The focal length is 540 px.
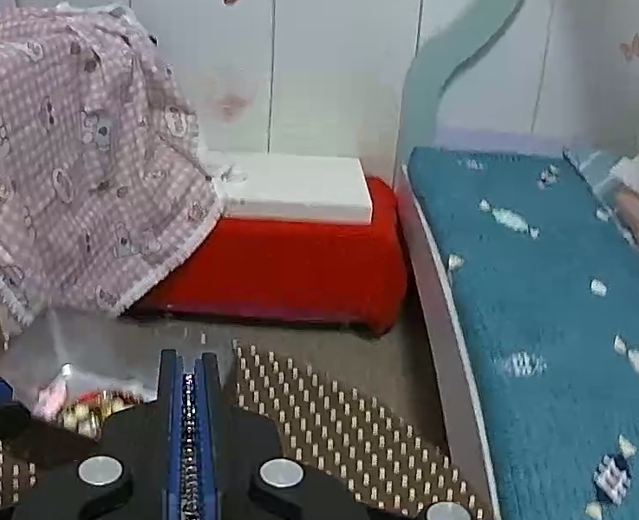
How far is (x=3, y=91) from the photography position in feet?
2.40

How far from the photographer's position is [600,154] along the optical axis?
4.800 feet

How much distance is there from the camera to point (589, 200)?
1.35 m

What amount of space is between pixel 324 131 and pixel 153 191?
1.821ft

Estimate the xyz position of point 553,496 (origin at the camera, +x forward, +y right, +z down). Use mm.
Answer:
(628, 334, 312)

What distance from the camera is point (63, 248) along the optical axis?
972 millimetres

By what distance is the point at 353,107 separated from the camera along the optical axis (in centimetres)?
147.8

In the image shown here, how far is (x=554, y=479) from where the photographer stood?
65.0 cm

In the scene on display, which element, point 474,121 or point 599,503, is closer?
point 599,503

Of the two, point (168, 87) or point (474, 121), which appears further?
point (474, 121)

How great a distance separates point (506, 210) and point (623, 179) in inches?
13.63

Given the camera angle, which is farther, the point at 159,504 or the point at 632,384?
the point at 632,384

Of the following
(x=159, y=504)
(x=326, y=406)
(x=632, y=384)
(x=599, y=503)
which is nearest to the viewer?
(x=159, y=504)

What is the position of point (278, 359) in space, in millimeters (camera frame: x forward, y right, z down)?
(417, -30, 78)

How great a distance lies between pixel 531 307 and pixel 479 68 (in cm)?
75.9

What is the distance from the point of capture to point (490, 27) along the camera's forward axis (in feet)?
4.36

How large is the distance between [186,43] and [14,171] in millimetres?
740

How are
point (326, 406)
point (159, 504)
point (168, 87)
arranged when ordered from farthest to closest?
point (168, 87) → point (326, 406) → point (159, 504)

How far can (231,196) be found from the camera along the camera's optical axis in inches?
50.98

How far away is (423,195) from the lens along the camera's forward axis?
1.33 m

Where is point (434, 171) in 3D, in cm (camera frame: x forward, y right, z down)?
(140.4, 31.5, -22.9)

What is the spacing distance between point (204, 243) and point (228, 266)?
0.09 metres

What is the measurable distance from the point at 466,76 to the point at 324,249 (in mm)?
643
